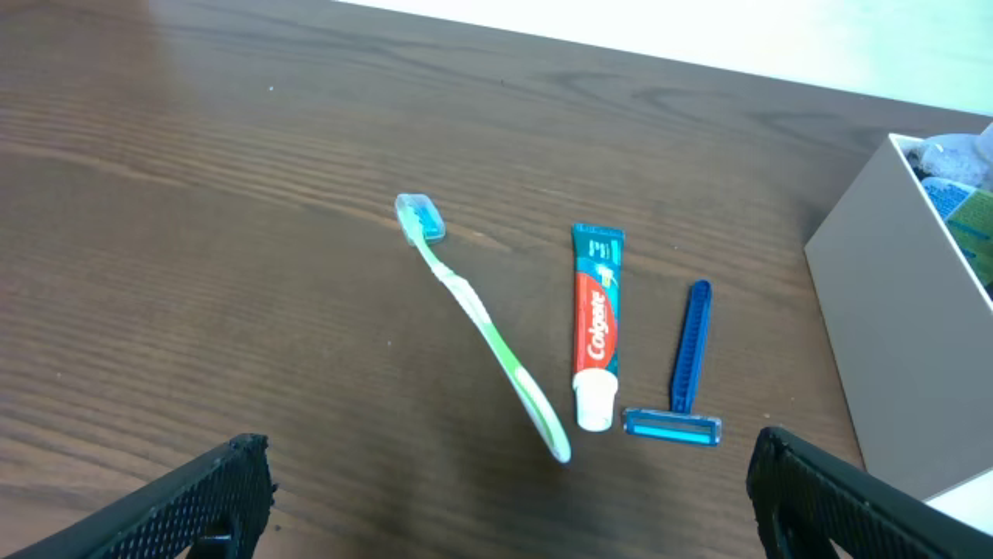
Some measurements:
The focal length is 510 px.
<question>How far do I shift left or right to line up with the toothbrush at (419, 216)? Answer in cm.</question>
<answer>5 cm left</answer>
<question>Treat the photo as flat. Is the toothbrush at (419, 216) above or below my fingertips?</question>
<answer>above</answer>
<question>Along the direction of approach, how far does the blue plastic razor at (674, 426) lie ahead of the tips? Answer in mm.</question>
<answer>116 mm</answer>
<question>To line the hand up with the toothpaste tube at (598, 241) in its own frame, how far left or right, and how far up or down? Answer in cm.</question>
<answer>6 cm right, 5 cm down</answer>
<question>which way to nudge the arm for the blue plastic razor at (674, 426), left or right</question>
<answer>right</answer>
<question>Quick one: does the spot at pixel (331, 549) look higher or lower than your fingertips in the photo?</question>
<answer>lower</answer>
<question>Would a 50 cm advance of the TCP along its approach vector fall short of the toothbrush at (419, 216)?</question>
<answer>nope</answer>
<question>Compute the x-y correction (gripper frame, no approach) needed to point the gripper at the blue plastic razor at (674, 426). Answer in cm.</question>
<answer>8 cm right, 10 cm down</answer>
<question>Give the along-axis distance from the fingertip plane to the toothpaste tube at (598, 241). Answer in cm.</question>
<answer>23 cm</answer>
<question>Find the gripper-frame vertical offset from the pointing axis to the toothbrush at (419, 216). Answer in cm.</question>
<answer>3 cm down</answer>
